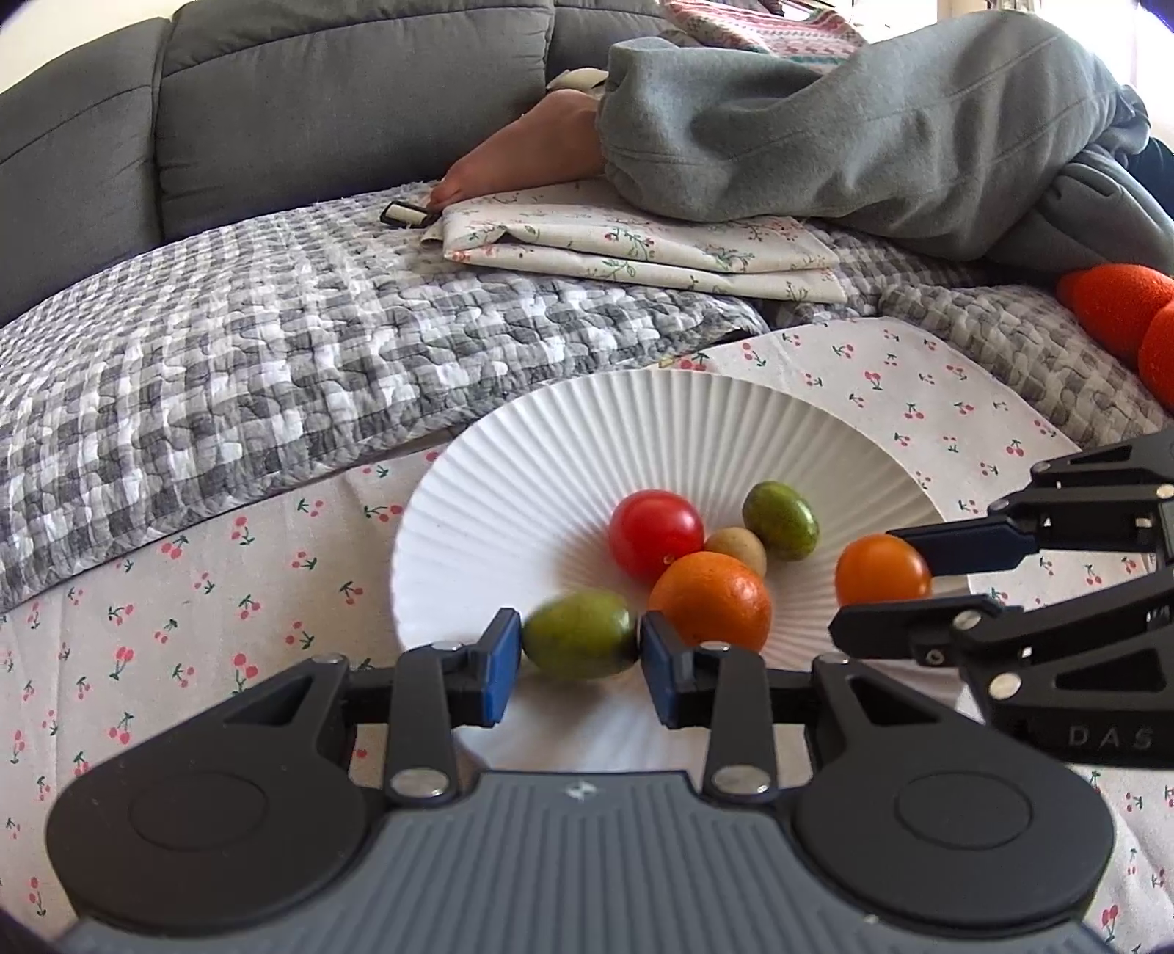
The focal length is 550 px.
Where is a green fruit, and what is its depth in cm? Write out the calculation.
Pixel: (580, 634)
Edge pixels: (575, 592), (582, 679)
Apparent span = √((582 - 575)² + (679 - 592)²) = 87 px
True span ≈ 2.4 cm
Distance from the camera = focal length · true span / apparent span = 550 · 2.4 / 87 = 15.2 cm
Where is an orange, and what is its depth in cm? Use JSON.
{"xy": [711, 597], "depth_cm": 17.0}
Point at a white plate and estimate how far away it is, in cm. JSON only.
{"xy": [507, 518], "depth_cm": 21.4}
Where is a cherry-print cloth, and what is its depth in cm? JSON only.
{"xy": [124, 650], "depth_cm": 18.2}
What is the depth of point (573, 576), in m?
0.212
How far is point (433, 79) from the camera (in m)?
0.554
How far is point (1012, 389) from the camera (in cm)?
31.5
